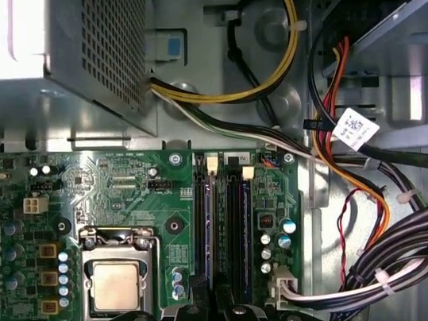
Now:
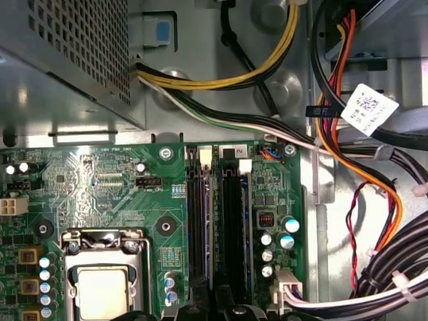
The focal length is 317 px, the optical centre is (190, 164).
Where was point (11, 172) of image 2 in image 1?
[34, 173]
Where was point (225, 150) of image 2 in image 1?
[229, 158]
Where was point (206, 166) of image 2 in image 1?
[212, 172]
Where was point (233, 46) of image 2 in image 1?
[239, 62]
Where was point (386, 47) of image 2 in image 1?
[378, 66]
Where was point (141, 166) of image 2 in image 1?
[153, 171]
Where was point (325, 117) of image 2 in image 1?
[320, 130]
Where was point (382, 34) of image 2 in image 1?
[372, 57]
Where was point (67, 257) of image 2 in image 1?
[83, 252]
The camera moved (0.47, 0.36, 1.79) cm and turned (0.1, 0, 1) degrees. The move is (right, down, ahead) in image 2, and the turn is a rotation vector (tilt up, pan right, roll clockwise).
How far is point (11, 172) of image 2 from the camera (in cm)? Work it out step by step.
In image 1: (34, 173)
Lens distortion: small
With the camera's turn undone = (34, 173) rotated by (-0.1, 0, -1) degrees = (34, 176)
Disparity in x = 34 - 11 = 23 px
Pixels from centre = 34 - 190 = -156 px
Depth = (focal length * move right - pixels from centre * move ahead) / disparity = (317 * 0.47 - (-156) * 1.79) / 23 = (148.99 - (-279.24)) / 23 = 428.23 / 23 = 18.6 cm
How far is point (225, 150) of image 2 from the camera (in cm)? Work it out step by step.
In image 1: (229, 158)
Lens distortion: small
With the camera's turn undone = (229, 158) rotated by (-0.1, 0, -1) degrees = (229, 158)
Disparity in y = 158 - 150 = 8 px, too small to triangulate
Depth ~ 17.1 cm
